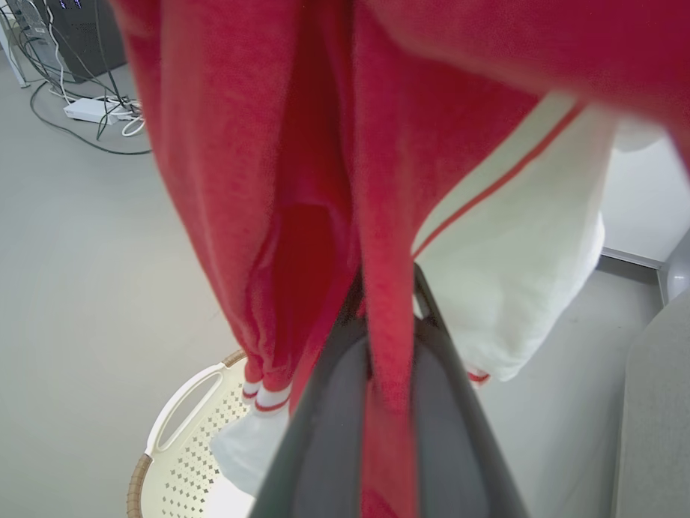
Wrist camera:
The surface at (655,482) is how far from the camera?
28.2 centimeters
In the actual world, the open basket at (177,435) is how far from the surface at (655,482)?
47.2 centimeters
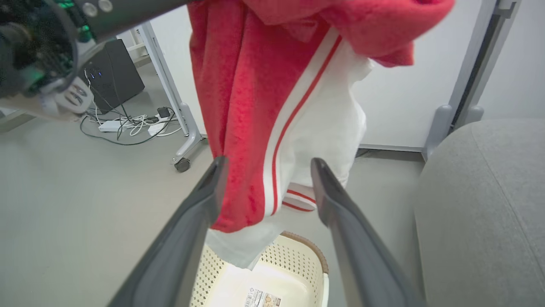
The cream basket at (308,247) is how far from the camera?
41.9 centimeters
In the actual world, the surface at (47,200) is how far from the black box at (115,72)?
110.0 centimeters
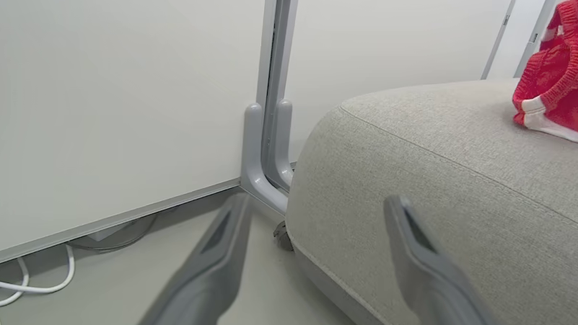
The seat at (518,218) is how far from the camera?
28.8 centimeters
In the actual world, the seat at (518,218) is how far from the grey post at (272,110)?
53.8 centimeters
